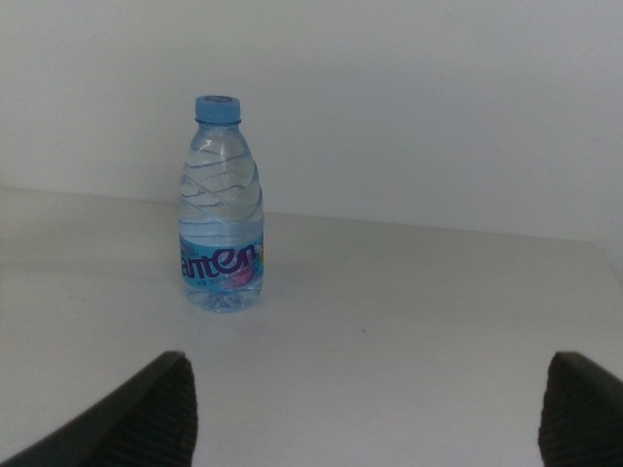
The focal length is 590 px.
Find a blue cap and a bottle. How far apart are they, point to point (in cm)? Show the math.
Blue cap: at (217, 108), depth ~ 42.8 cm
Bottle: at (219, 200), depth ~ 44.3 cm
Difference in the image plane ~ 6.6 cm
Depth difference = 44.3 - 42.8 = 1.5 cm
Total distance = sqrt(difference in the image plane**2 + depth difference**2) = sqrt(6.6**2 + 1.5**2) = 6.8 cm
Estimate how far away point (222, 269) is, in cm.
46.0
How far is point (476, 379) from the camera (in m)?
0.422
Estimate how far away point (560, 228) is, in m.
0.654
